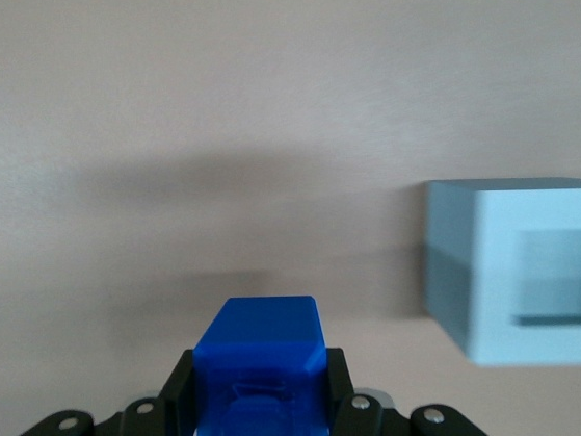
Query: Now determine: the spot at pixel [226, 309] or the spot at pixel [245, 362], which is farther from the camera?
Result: The spot at pixel [226, 309].
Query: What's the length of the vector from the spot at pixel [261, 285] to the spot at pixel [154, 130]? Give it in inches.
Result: 5.0 in.
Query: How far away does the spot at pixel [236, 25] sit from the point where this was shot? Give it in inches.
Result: 10.1 in.
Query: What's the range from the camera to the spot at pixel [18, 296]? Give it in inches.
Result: 11.2 in.
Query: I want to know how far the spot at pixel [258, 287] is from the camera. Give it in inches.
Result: 11.1 in.
